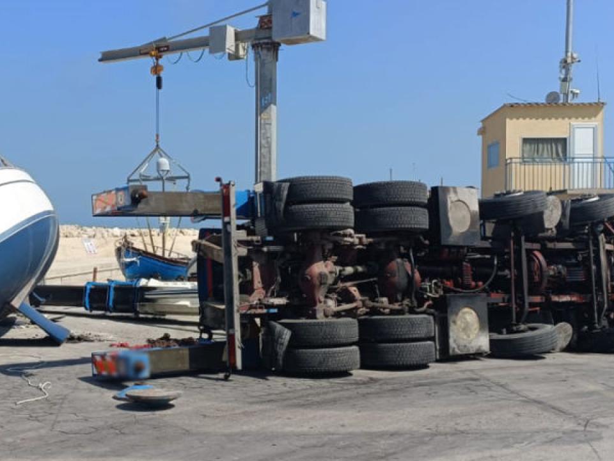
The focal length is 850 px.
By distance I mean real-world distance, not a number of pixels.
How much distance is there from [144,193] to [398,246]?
3480 millimetres

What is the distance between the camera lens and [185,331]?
15.1 meters

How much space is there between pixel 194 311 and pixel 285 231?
649cm

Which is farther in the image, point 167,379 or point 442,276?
point 442,276

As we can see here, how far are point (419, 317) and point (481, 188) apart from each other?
16771mm

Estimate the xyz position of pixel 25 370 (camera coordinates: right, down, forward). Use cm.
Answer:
(-358, 178, 1048)

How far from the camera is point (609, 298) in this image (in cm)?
1354

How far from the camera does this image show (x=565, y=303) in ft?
43.7

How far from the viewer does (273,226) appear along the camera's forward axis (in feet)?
34.1

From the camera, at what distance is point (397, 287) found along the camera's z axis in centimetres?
1123

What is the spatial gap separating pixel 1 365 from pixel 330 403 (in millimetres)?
4892

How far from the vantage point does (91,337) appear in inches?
541

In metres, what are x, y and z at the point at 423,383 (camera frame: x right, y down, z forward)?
(1.33, 1.76, 9.99)

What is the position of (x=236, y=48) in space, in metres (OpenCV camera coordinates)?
(-1.54, -3.94, 18.36)

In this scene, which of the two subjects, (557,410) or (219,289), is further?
(219,289)

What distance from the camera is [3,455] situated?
6469 millimetres

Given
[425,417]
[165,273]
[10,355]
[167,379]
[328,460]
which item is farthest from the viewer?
[165,273]

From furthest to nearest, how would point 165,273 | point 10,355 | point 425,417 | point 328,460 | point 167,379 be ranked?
point 165,273 > point 10,355 > point 167,379 > point 425,417 > point 328,460

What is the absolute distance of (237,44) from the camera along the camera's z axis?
1827cm

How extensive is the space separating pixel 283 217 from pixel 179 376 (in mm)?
2285

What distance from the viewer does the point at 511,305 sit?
12.4 metres

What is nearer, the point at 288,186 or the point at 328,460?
the point at 328,460

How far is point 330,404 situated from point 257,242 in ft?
8.16
